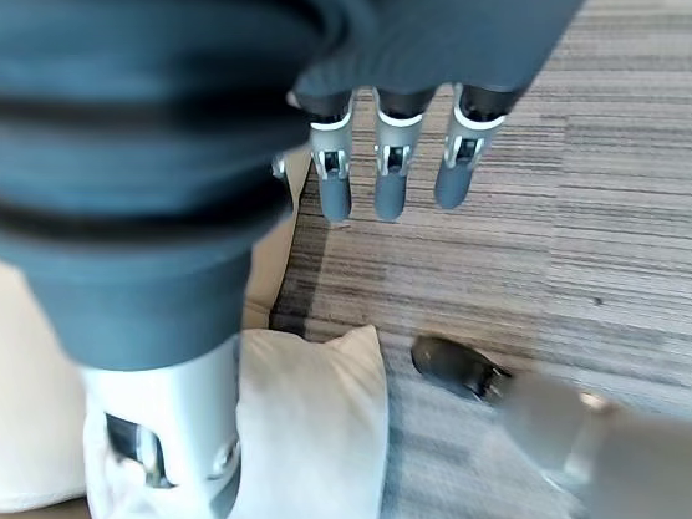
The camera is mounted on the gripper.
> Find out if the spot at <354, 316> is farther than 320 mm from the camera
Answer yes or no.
Yes.
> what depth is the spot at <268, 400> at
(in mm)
~308 mm.
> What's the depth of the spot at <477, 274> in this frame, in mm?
~604 mm.
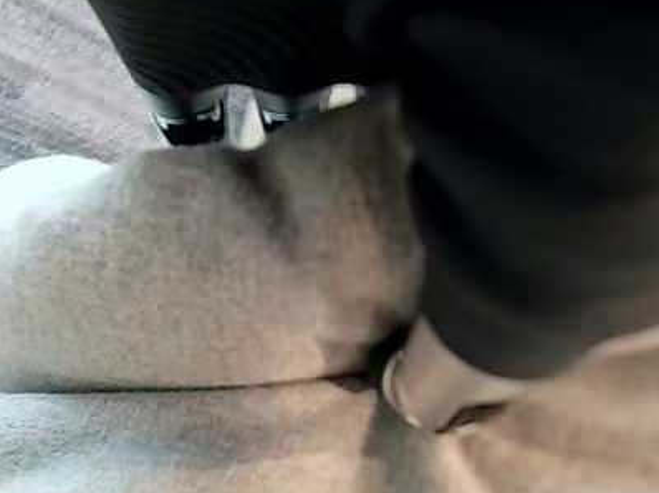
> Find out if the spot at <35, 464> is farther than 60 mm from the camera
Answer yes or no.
Yes.
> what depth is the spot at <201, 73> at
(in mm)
~89 mm.
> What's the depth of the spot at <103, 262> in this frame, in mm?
~85 mm.
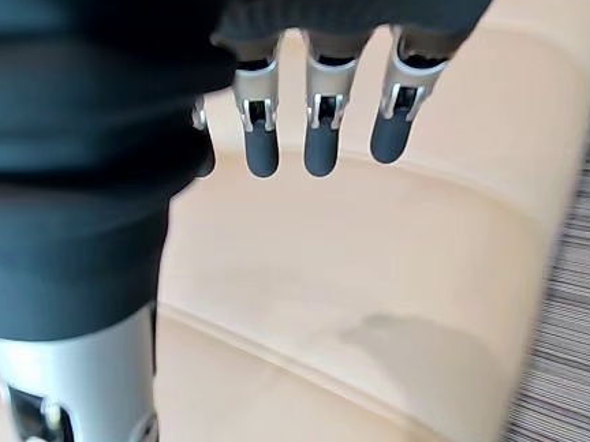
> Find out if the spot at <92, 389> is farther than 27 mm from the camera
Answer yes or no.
Yes.
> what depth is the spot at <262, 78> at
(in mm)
~142 mm.
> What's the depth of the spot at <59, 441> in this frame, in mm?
~63 mm.
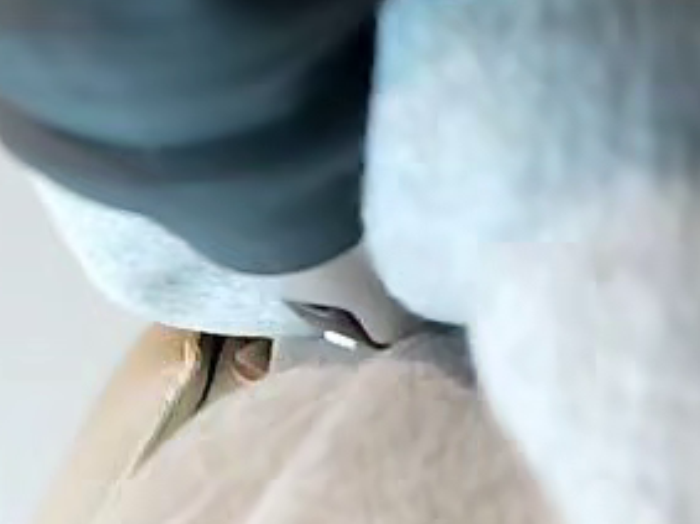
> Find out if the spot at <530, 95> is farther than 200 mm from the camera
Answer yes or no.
No.
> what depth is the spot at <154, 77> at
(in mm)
~74 mm.
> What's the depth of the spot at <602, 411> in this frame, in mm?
~74 mm.
